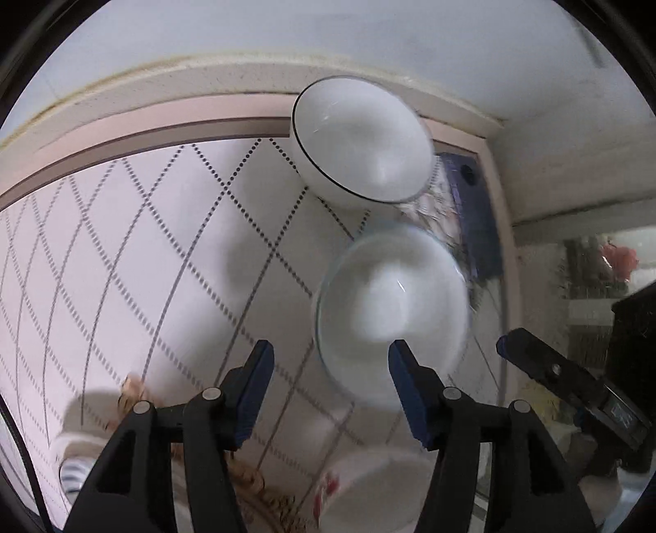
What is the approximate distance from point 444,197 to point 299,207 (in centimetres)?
17.3

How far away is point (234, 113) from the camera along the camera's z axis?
18.5cm

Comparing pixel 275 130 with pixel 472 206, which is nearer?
pixel 275 130

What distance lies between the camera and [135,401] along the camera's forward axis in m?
0.147

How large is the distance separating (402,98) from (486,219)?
0.615 feet

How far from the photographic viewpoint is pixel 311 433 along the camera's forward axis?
0.196m

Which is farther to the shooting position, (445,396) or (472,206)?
(472,206)

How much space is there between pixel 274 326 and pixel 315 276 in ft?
0.170

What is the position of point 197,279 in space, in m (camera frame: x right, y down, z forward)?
(-0.101, 0.001, 0.174)

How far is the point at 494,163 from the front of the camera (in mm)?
306

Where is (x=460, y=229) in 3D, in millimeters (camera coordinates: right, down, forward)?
(155, -58, 265)

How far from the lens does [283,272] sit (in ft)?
0.646

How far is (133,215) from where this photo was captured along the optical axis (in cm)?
15.6

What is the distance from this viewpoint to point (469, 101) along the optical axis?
22.8cm

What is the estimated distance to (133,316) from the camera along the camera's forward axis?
15.4 cm

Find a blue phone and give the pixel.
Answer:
[471,204]

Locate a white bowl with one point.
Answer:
(391, 311)

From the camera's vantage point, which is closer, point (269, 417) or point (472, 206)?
point (269, 417)

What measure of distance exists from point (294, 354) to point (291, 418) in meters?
0.060
